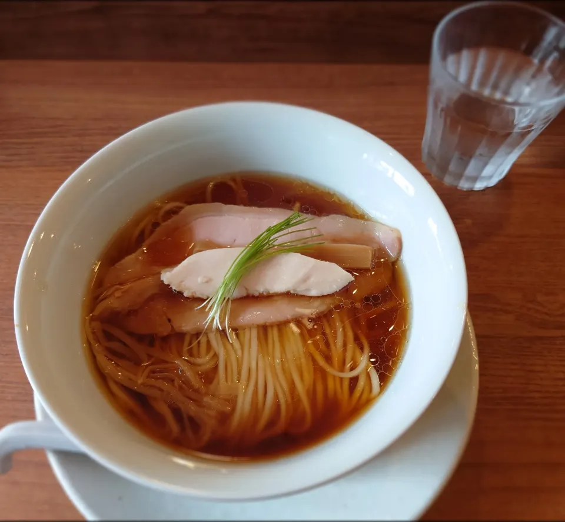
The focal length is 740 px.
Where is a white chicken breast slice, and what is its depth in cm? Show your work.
Location: (258, 277)
Opposite edges: (162, 273), (351, 277)
Size in the image = sqrt((351 - 162)^2 + (277 - 273)^2) = 189 px
Real size ≈ 9.0 cm
Distance = focal length * real size / size in the image = 740 * 9.0 / 189 = 35.2 cm
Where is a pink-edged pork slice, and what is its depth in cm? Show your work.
Location: (241, 233)
Opposite edges: (106, 273), (398, 231)
Size in the image = sqrt((398 - 106)^2 + (273 - 231)^2) = 295 px
Real size ≈ 14.7 cm
Distance = focal length * real size / size in the image = 740 * 14.7 / 295 = 36.9 cm
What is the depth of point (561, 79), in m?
0.417
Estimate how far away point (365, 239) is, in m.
0.363
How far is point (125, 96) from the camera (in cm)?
44.2
